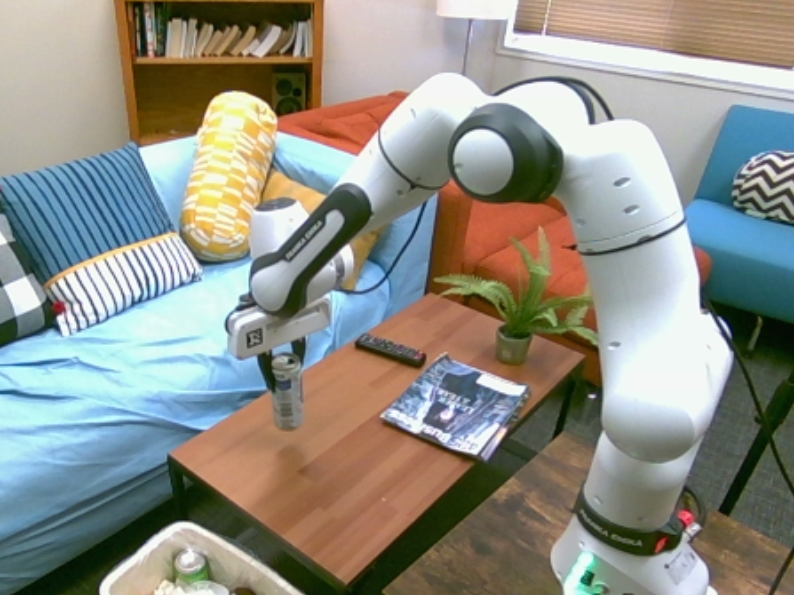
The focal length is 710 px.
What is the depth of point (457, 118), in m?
0.808
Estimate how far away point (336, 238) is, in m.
0.928
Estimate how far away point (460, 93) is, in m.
0.809
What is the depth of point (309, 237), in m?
0.948
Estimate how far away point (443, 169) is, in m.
0.857
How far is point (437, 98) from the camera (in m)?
0.812
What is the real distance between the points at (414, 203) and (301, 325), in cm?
38.4
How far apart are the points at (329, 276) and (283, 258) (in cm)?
9.5
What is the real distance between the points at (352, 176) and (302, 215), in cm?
19.7
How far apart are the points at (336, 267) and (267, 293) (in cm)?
12.0
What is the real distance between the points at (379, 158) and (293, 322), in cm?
40.1
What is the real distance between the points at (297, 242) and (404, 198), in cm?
15.8
